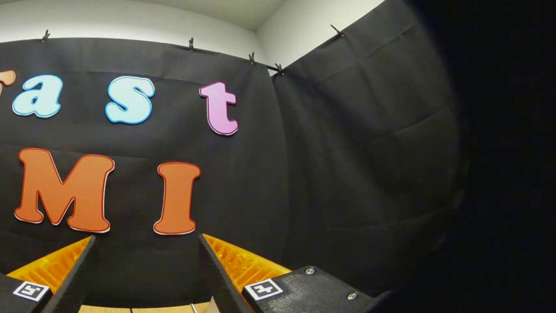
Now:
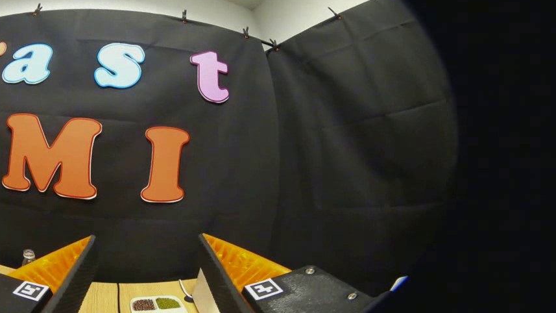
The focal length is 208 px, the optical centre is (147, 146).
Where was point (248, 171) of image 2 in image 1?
[258, 200]
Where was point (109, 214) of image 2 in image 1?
[121, 246]
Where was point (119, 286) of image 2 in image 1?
[132, 311]
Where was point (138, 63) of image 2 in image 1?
[148, 97]
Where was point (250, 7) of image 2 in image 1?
[253, 29]
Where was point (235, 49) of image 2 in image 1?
[242, 77]
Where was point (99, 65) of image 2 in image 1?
[110, 100]
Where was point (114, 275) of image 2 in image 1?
[126, 300]
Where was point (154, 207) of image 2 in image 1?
[167, 239]
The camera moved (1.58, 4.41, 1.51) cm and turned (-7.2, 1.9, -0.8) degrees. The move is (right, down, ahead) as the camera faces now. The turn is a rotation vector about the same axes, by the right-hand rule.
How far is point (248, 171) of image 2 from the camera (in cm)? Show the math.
In image 1: (258, 200)
Lens distortion: too large to triangulate
Estimated depth: about 70.1 cm
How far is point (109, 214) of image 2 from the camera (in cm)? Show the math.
In image 1: (121, 246)
Lens distortion: too large to triangulate
Estimated depth: about 60.4 cm
